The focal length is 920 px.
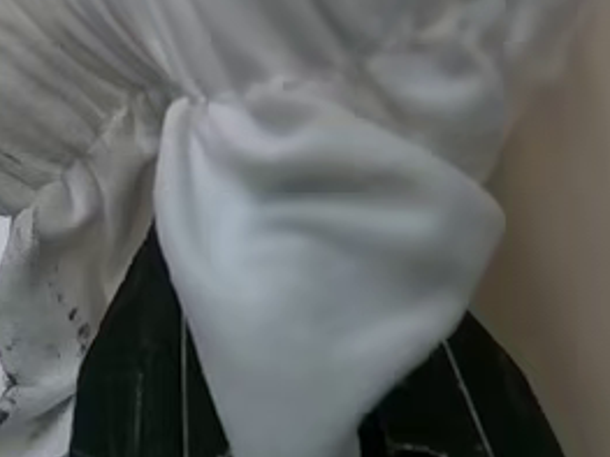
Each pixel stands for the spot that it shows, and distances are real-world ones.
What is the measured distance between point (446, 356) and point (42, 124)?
0.137 feet

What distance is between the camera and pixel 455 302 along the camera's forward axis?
0.068m

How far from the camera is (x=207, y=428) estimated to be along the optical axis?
2.41 inches

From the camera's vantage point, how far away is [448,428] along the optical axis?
0.214 ft

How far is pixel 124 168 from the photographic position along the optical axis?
8.4 cm

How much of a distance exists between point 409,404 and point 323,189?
0.053 ft

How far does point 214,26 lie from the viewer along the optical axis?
6.3 cm

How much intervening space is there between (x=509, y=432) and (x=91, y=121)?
44 millimetres

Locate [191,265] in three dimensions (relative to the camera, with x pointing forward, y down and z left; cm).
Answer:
(6.4, 0.3, 0.8)

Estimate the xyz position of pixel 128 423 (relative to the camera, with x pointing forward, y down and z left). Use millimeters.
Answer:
(62, 13, 12)

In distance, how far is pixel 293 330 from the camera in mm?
63

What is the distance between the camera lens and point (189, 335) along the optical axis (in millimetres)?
65

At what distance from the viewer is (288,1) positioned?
0.061 meters

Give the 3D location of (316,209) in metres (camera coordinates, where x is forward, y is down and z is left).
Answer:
(0.062, -0.001, -0.001)

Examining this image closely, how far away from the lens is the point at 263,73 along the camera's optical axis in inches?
2.50
